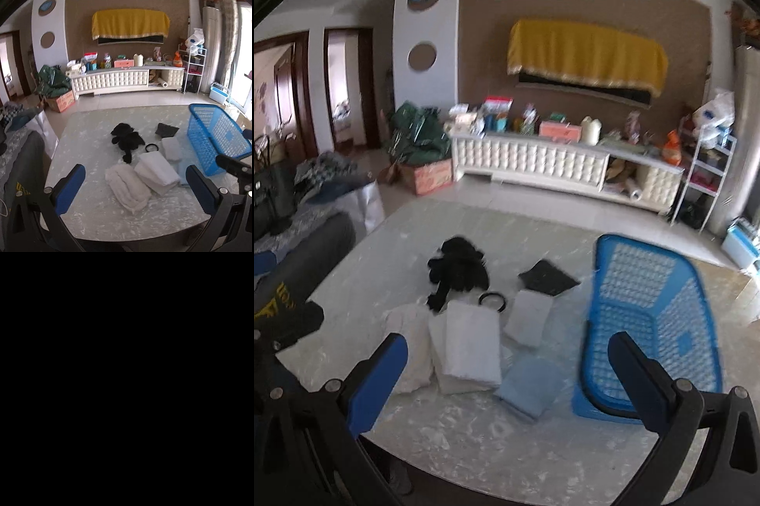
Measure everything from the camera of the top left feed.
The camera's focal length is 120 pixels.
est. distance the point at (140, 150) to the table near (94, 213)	25.4 cm
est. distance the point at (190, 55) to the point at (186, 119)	139.2 cm
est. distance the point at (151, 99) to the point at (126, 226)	149.2 cm
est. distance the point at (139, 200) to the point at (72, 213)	19.2 cm
